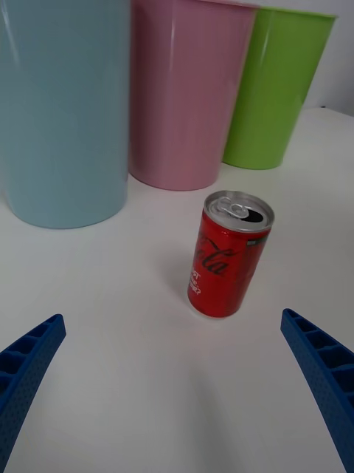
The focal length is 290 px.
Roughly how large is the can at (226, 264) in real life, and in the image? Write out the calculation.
Physical size ≈ 11.2 cm
Endpoints: (214, 317), (243, 192)
Size in the image = √((243 − 214)² + (317 − 192)²) = 128 px
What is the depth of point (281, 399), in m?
0.209
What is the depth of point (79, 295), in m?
0.268
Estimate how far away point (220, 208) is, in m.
0.217
